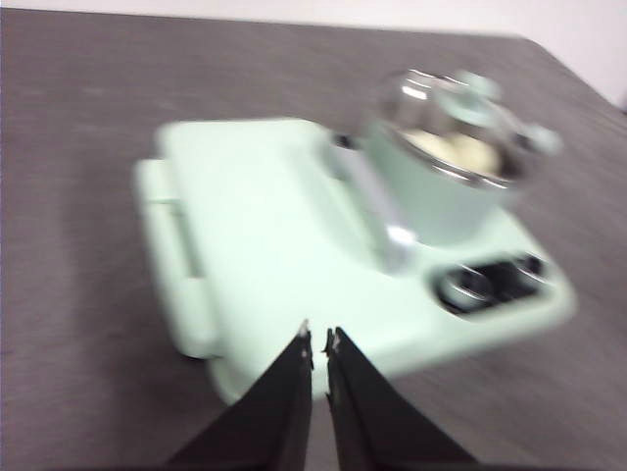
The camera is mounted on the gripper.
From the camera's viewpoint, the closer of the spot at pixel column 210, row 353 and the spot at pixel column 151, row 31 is the spot at pixel column 210, row 353.
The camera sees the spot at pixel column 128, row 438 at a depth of 31 centimetres.
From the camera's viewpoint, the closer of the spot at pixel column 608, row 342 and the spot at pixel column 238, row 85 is the spot at pixel column 608, row 342.
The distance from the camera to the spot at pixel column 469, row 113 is 39 centimetres.
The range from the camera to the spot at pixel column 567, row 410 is 41 centimetres.
